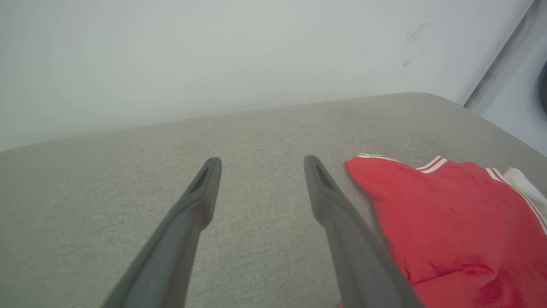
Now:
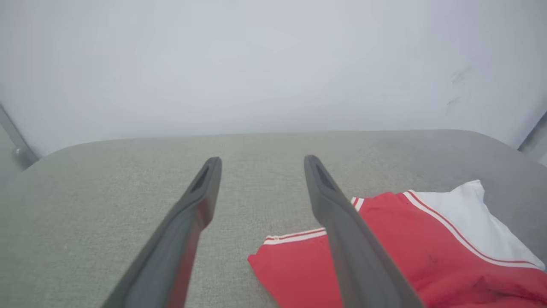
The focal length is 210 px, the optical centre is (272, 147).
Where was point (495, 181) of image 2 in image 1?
[446, 144]
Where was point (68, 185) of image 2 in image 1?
out of view
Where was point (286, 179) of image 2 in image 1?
[234, 172]
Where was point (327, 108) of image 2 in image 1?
[281, 80]
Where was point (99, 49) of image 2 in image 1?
out of view
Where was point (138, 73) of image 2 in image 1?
[44, 58]
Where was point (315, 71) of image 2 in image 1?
[263, 38]
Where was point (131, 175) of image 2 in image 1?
[46, 191]
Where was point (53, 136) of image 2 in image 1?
out of view
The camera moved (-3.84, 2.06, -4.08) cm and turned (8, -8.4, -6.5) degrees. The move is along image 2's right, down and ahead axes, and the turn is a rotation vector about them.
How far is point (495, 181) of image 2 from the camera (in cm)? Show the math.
In image 1: (446, 144)
Lens distortion: too large to triangulate
Depth by eye ≈ 36.2 cm
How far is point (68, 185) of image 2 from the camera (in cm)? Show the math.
In image 1: out of view, so can't triangulate
Depth by eye ≈ 31.8 cm
